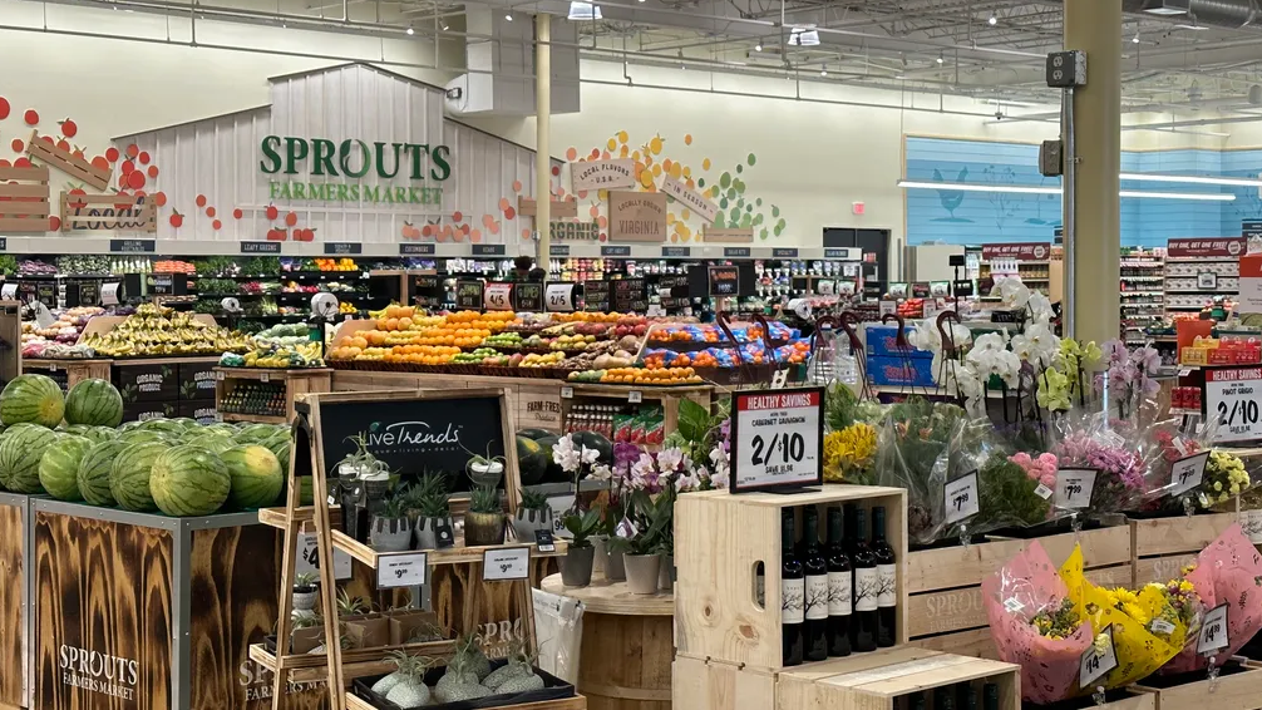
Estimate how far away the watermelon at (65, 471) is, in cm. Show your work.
Edges: (66, 434), (66, 500)
Physical size ≈ 21.7 cm
Size in the image = 500 − 434 = 66 px
Focal length ≈ 1610 px
Distance = focal length × physical size / size in the image = 1610 × 21.7 / 66 = 529.3 cm
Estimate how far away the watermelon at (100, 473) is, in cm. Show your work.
Edges: (108, 439), (93, 505)
Physical size ≈ 21.6 cm
Size in the image = √((108 − 93)² + (505 − 439)²) = 68 px
Distance = focal length × physical size / size in the image = 1610 × 21.6 / 68 = 511.4 cm
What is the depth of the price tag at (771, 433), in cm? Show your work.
Edges: (777, 388), (777, 490)
Physical size ≈ 23.5 cm
Size in the image = 490 − 388 = 102 px
Distance = focal length × physical size / size in the image = 1610 × 23.5 / 102 = 370.9 cm
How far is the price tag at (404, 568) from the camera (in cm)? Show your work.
Edges: (376, 570), (427, 570)
Physical size ≈ 12.5 cm
Size in the image = 427 − 376 = 51 px
Distance = focal length × physical size / size in the image = 1610 × 12.5 / 51 = 394.6 cm
